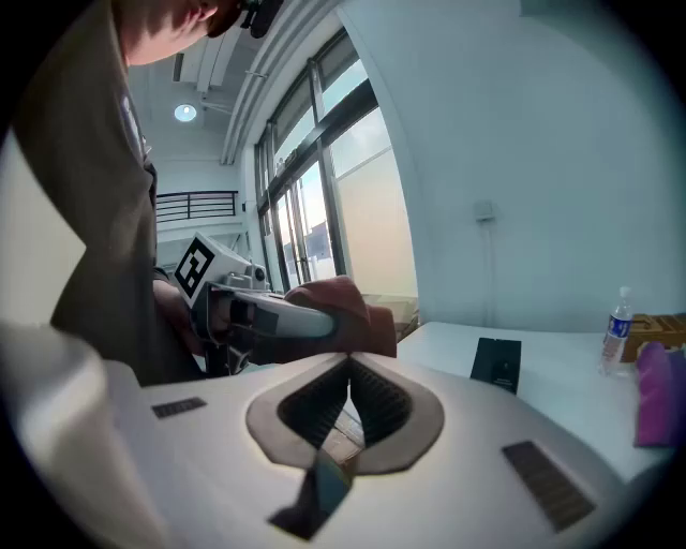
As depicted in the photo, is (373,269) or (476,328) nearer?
(476,328)

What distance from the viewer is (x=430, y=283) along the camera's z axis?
2.511 feet

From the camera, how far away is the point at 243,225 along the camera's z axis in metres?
3.474

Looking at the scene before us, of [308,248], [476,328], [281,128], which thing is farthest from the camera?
[281,128]

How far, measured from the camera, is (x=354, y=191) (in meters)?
1.394

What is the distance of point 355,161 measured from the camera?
1.328 m

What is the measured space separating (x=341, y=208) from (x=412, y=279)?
0.964m

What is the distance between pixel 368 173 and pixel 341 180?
33.6cm

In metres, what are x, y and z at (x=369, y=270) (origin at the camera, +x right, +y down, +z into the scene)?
(0.221, -0.021, 1.432)

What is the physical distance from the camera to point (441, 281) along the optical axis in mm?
729

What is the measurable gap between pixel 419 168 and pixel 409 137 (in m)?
0.193

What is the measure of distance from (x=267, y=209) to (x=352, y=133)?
226.8cm

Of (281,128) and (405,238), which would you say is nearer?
(405,238)

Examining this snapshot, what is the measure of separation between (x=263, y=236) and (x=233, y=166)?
2435 millimetres

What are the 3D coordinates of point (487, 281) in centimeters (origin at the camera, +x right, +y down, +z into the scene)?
(62.9, 3.7, 57.9)

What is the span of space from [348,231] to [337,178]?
0.577 meters

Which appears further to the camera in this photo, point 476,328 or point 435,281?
point 435,281

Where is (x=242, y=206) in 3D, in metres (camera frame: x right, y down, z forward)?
(-2.274, -1.493, 3.130)

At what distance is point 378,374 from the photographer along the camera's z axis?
0.247 ft

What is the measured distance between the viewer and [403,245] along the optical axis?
1.142 meters

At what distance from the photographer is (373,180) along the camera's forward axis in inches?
48.26

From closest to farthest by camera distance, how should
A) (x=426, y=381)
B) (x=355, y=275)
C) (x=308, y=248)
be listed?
(x=426, y=381), (x=355, y=275), (x=308, y=248)

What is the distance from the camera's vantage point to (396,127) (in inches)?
27.46
